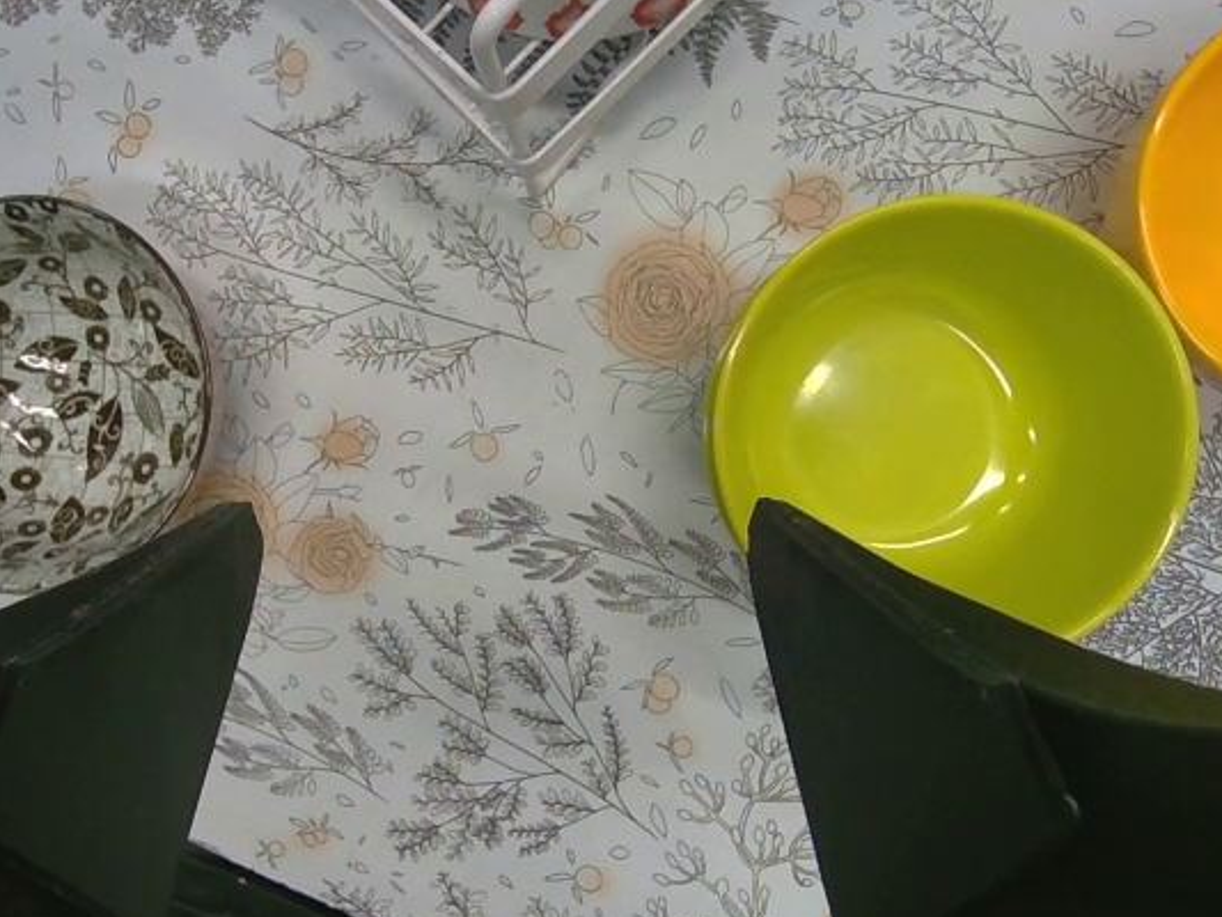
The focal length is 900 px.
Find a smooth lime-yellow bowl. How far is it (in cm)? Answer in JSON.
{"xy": [954, 379], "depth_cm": 25.4}
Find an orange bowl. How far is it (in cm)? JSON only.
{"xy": [1188, 191], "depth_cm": 26.2}
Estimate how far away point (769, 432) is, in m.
0.255
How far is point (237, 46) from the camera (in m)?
0.316
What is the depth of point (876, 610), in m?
0.097
